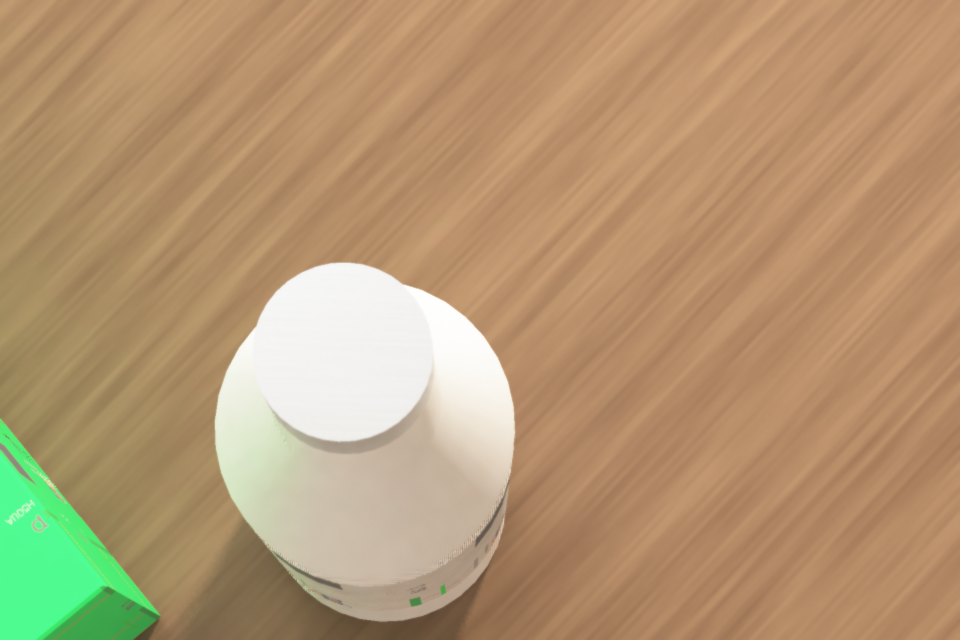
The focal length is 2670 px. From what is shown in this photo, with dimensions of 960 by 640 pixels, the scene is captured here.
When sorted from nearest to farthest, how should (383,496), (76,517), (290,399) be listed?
(290,399) < (383,496) < (76,517)

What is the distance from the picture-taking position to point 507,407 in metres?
0.532

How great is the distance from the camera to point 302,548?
52.3 centimetres

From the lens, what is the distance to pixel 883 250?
682 millimetres

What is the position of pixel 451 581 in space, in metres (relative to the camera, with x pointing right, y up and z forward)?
(-0.006, -0.059, 0.605)

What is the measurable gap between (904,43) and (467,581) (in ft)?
0.597

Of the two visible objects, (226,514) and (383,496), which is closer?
(383,496)

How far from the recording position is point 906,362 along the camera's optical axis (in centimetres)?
67.7

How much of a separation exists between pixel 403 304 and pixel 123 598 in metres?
0.178

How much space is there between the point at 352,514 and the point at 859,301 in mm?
217

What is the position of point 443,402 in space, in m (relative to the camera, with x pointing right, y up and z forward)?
(-0.007, -0.015, 0.496)

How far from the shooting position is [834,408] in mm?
675

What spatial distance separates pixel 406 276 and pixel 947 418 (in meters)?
0.141

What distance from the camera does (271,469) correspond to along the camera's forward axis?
0.506 metres

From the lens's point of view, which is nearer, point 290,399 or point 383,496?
point 290,399

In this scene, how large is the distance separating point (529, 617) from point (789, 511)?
2.77 inches

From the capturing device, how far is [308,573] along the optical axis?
1.812 ft

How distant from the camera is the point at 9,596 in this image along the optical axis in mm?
565

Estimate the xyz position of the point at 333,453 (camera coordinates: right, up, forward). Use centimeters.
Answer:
(-2.5, -2.3, 46.2)

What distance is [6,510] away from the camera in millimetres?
569

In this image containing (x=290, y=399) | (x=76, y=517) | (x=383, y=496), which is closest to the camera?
(x=290, y=399)

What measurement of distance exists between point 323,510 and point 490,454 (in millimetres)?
37
